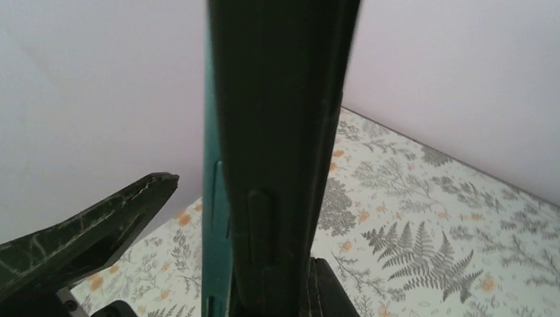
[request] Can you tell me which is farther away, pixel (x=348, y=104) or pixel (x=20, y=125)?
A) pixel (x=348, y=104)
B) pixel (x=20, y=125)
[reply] A
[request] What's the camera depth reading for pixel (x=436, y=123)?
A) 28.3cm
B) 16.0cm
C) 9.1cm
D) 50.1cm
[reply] D
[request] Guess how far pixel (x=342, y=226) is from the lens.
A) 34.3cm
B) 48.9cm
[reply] B
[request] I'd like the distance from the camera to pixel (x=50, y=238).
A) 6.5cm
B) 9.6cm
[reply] B
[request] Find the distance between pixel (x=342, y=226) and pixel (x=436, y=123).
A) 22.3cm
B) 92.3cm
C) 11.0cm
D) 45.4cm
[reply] A
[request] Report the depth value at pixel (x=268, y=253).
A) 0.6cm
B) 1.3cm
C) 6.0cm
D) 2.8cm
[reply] C
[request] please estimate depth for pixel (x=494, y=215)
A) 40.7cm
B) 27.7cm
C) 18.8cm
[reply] A
